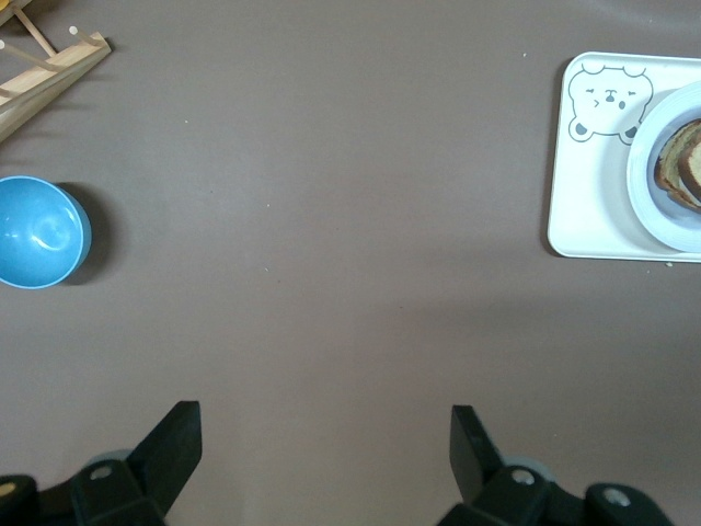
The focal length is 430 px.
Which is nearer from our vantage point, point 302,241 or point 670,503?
point 302,241

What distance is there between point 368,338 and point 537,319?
0.239 metres

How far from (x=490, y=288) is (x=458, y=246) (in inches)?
2.97

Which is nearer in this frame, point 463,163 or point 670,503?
point 463,163

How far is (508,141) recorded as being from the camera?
565mm

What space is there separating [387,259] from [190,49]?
1.210 feet

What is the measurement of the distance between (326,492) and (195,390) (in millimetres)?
241

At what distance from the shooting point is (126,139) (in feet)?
1.786

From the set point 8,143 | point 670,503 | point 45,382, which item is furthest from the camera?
point 670,503

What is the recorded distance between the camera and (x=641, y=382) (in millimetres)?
614

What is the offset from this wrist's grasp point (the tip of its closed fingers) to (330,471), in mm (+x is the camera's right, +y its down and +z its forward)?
(-24, 232, 446)

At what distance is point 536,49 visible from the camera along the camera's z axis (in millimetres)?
552

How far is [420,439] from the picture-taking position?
0.610 m

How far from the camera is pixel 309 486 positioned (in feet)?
2.008

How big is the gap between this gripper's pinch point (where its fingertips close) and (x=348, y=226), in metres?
0.422

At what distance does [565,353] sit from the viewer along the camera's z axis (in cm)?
60.4

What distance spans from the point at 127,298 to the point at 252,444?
0.266 m

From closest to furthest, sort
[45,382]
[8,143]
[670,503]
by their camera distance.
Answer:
1. [8,143]
2. [45,382]
3. [670,503]

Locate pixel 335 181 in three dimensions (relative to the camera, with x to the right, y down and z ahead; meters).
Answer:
(-0.024, -0.114, 0.562)

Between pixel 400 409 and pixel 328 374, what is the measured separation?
0.116m

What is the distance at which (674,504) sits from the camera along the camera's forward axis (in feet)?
2.095

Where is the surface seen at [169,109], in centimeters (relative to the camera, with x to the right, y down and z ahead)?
(-23.8, -20.4, 54.2)

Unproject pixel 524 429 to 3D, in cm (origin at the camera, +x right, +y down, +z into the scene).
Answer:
(24.8, 23.5, 61.5)

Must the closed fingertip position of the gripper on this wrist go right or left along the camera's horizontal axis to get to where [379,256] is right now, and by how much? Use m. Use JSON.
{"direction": "right", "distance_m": 0.045}

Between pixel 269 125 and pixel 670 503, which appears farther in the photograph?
pixel 670 503

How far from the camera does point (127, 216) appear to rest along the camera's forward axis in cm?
55.6

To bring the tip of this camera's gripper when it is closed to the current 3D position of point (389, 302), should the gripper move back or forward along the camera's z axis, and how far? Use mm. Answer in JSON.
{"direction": "forward", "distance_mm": 420}
